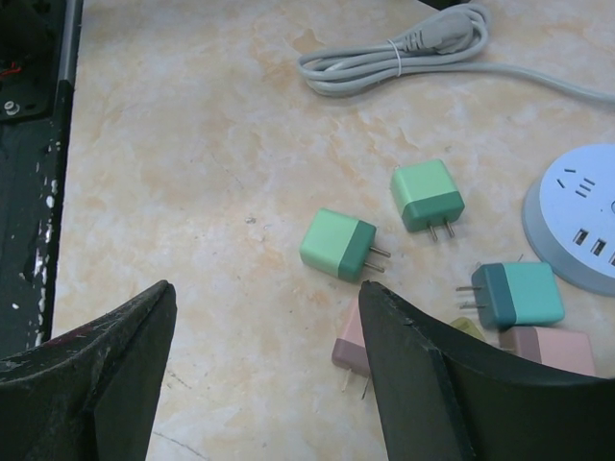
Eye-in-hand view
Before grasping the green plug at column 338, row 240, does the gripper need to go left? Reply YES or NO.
NO.
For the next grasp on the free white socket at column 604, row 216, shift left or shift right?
To bring the tool in line with the free white socket at column 604, row 216, nudge it right.
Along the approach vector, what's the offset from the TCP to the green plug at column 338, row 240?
Along where the gripper points, the separation between its tips and the green plug at column 338, row 240 is 10.7 cm.
